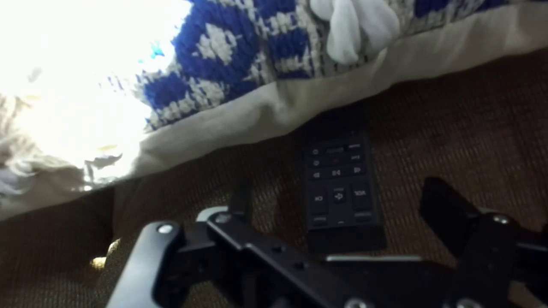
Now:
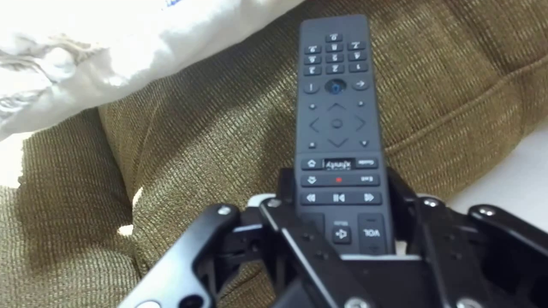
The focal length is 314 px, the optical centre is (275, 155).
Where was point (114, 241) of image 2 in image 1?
[84, 272]
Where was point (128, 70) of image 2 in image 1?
[102, 178]
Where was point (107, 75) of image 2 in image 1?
[75, 184]
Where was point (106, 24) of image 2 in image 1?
[82, 136]
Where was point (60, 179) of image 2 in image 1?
hidden
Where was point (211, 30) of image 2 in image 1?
[214, 145]
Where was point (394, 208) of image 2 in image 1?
on the gripper
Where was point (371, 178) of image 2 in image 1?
moved
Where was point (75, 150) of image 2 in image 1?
hidden
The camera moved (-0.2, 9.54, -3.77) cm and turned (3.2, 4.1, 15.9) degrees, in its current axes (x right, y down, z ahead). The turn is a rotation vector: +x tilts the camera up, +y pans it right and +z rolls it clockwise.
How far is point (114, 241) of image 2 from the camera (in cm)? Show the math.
Match in image 1: (84, 272)
Lens distortion: small
Without the rotation = (84, 272) rotated by (-3.2, -4.1, -15.9) degrees = (92, 353)
Disparity in y = 353 − 241 = 112 px
Pixels from centre = 353 − 155 = 198 px
Depth = (focal length × move down − pixels from centre × move ahead) / disparity = (314 × 9.54 − 198 × (-3.77)) / 112 = (2995.56 − (-746.46)) / 112 = 3742.02 / 112 = 33.4 cm
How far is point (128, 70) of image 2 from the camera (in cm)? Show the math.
Match in image 1: (102, 178)
Lens distortion: small
Without the rotation = (102, 178) rotated by (-3.2, -4.1, -15.9) degrees = (86, 249)
Disparity in y = 249 − 70 = 179 px
Pixels from centre = 249 − 155 = 94 px
Depth = (focal length × move down − pixels from centre × move ahead) / disparity = (314 × 9.54 − 94 × (-3.77)) / 179 = (2995.56 − (-354.38)) / 179 = 3349.94 / 179 = 18.7 cm
